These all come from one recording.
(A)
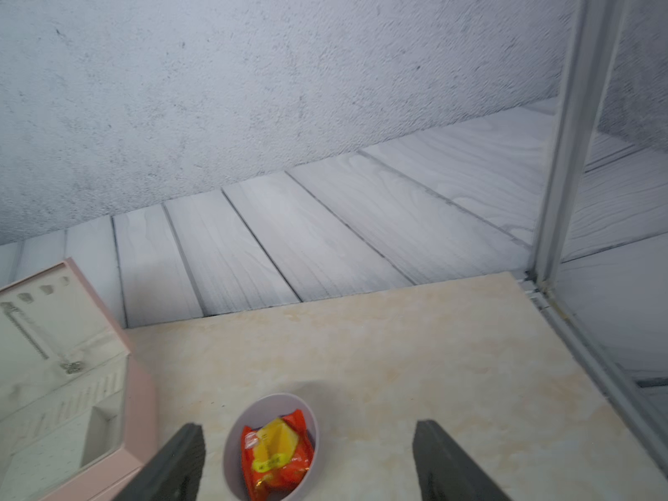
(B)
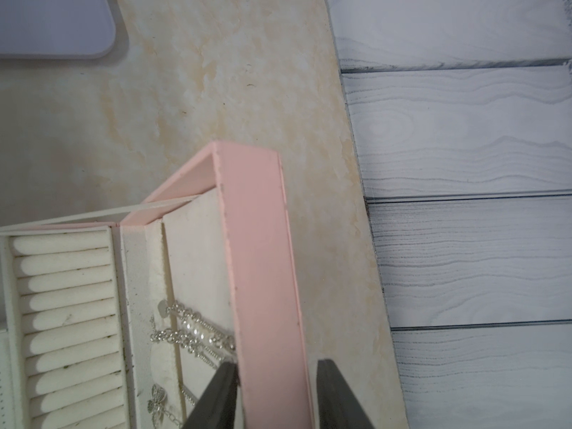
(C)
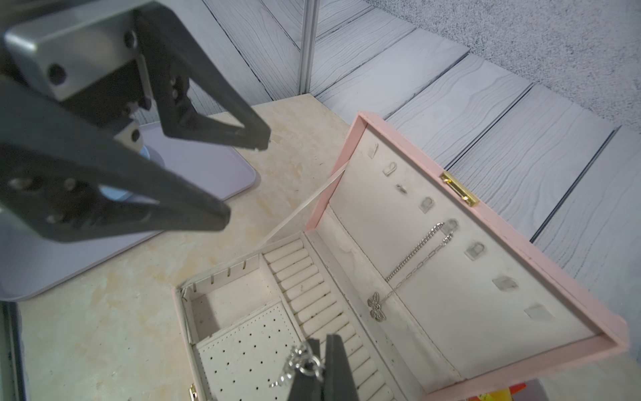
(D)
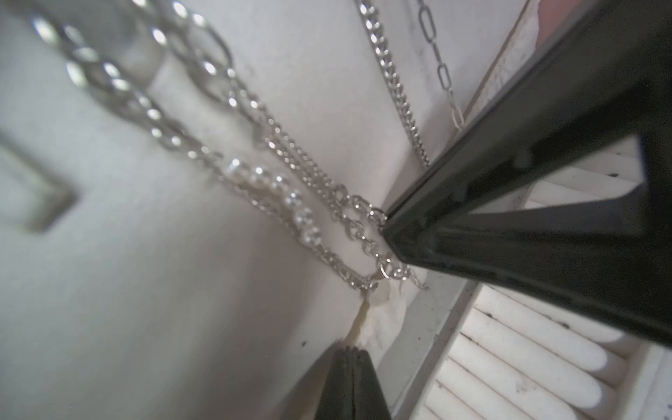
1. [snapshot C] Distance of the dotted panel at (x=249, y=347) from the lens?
Roughly 23 centimeters
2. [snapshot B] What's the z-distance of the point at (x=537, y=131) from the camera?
Roughly 29 centimeters
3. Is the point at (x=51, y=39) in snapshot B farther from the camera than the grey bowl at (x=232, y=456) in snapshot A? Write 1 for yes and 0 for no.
0
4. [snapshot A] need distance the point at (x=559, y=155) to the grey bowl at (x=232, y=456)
Roughly 53 centimeters
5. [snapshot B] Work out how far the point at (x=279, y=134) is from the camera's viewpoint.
Roughly 29 centimeters
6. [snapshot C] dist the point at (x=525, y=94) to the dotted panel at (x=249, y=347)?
Roughly 56 centimeters
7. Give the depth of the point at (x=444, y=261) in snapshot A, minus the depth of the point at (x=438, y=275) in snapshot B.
14 centimeters
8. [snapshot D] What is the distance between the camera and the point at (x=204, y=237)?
Roughly 5 centimeters
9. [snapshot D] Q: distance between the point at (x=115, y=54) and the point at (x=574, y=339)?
Roughly 19 centimeters
